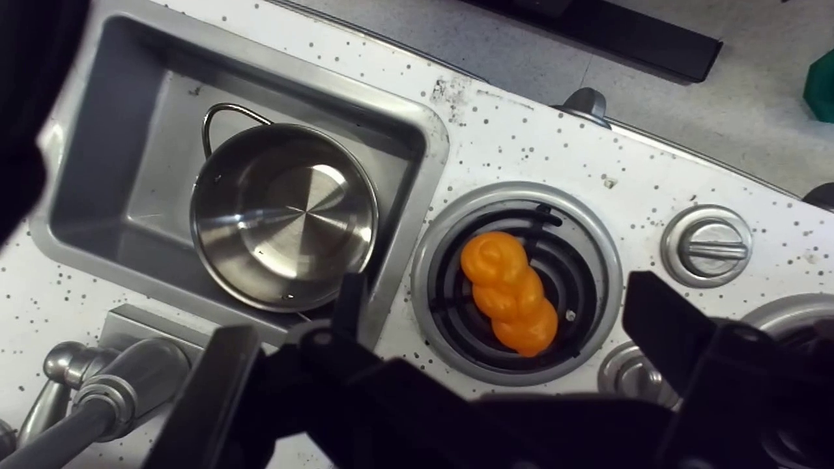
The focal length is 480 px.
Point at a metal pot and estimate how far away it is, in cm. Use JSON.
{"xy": [285, 210], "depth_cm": 33.3}
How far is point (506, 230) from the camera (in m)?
0.30
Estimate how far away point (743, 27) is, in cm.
83.2
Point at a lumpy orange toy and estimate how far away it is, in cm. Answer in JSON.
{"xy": [508, 290], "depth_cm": 28.3}
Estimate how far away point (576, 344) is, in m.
0.30
